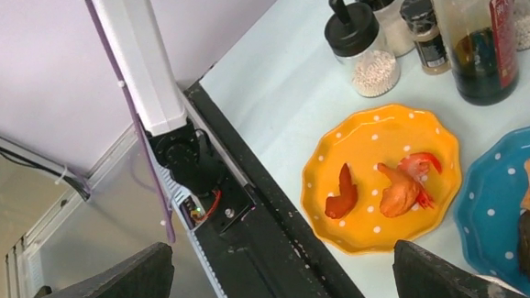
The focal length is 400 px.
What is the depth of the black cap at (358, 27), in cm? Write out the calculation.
Real size ≈ 6.6 cm
Edge pixels: (326, 23), (379, 31)
Size in the image = √((379 - 326)² + (31 - 23)²) = 54 px
Depth = focal length · real size / size in the image = 400 · 6.6 / 54 = 48.9 cm
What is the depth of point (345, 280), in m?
0.48
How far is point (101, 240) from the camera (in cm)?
74.8
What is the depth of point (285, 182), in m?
0.57
